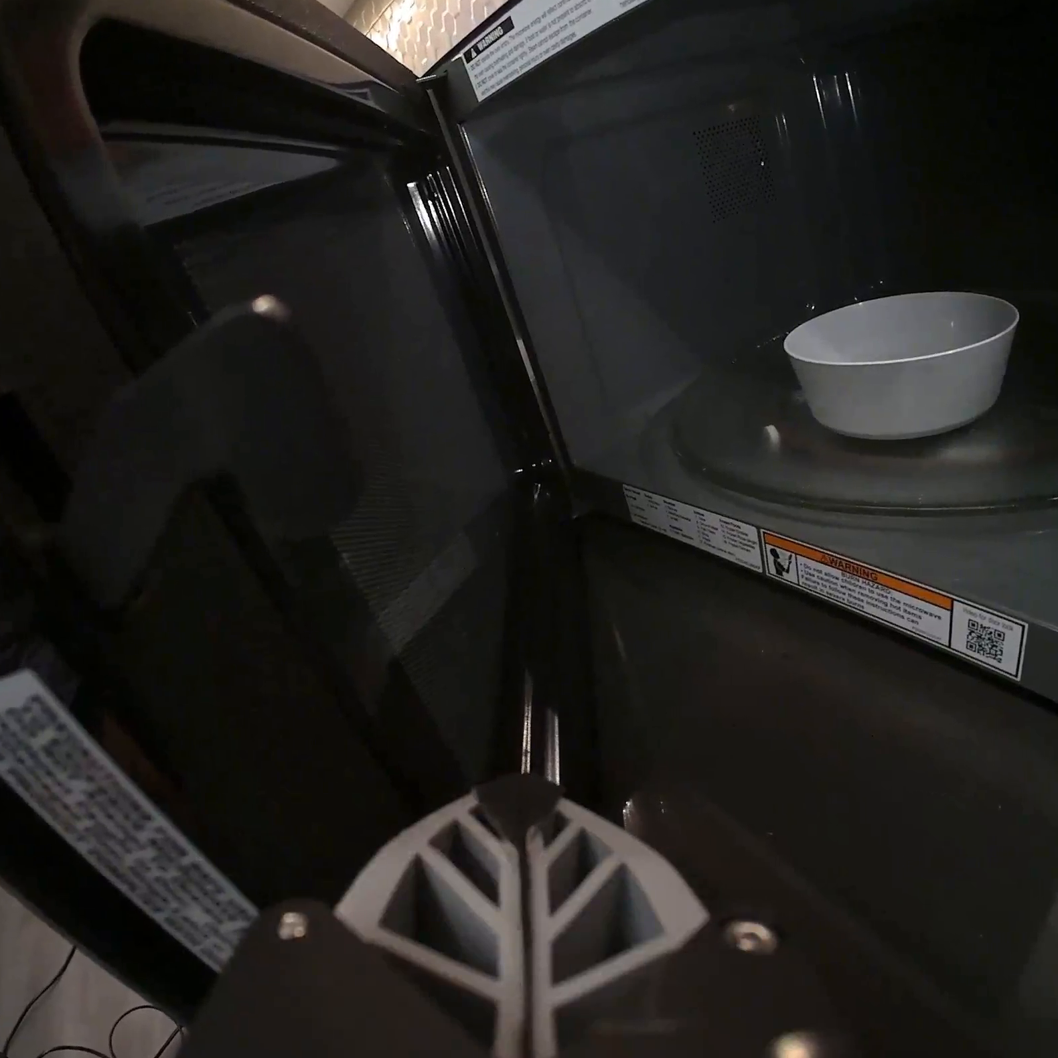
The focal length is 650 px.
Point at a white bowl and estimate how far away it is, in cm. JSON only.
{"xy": [898, 366], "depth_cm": 27.9}
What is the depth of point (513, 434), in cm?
45.8
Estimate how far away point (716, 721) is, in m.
0.291
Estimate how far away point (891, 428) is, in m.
0.305
